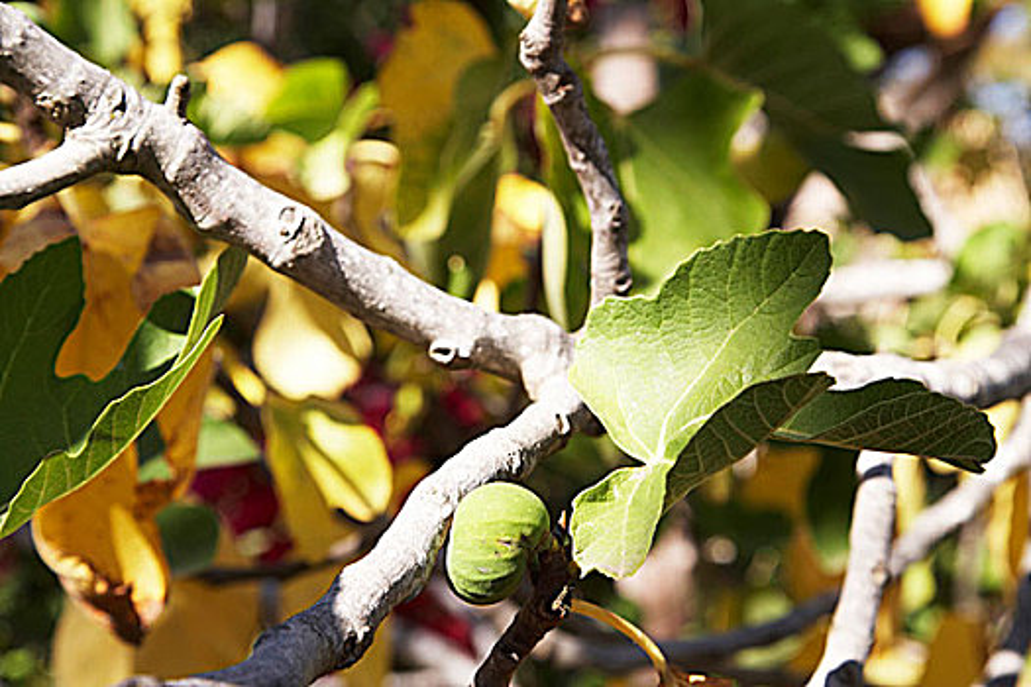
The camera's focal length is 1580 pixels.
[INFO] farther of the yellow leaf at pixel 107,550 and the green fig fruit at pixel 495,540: The yellow leaf
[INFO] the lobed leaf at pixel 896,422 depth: 46.6 centimetres
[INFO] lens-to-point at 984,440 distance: 47.0 centimetres
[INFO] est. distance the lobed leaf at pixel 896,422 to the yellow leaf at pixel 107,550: 29.1 centimetres
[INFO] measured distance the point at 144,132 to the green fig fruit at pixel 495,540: 16.7 centimetres
